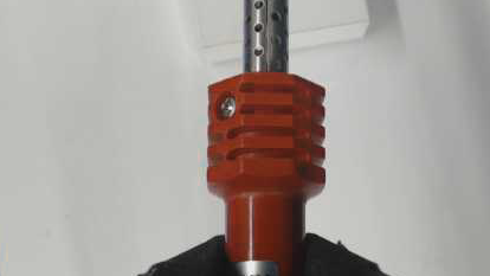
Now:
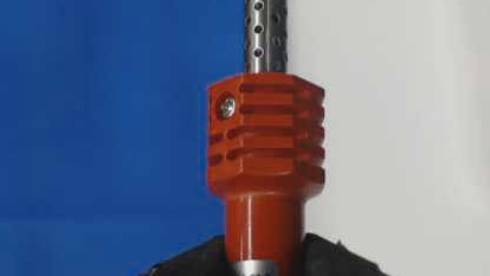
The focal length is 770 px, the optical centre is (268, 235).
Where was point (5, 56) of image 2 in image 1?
out of view
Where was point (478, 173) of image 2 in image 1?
[176, 24]
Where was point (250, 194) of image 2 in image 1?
moved
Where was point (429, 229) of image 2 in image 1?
[128, 103]
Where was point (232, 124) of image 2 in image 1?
moved
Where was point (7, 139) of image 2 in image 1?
out of view
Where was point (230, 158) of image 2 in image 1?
moved
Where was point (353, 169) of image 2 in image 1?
[28, 44]
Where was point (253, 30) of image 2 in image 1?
moved
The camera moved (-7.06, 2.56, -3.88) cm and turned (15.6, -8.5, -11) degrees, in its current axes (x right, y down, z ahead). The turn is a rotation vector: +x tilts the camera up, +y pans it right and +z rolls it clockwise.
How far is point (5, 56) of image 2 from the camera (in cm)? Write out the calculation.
Match in image 1: out of view, so can't triangulate
Estimated depth ≈ 35.7 cm
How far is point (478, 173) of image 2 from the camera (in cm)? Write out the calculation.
Match in image 1: (176, 24)
Lens distortion: small
With the camera's turn undone = (176, 24) rotated by (-15.6, 8.5, 11) degrees = (312, 236)
Shift in x = 312 - 478 = -166 px
Pixels from centre = 312 - 268 = 44 px
Depth = (focal length * move right - pixels from centre * move ahead) / shift = (770 * (-7.06) - 44 * (-3.88)) / (-166) = (-5436.2 - (-170.72)) / (-166) = -5265.48 / (-166) = 31.7 cm
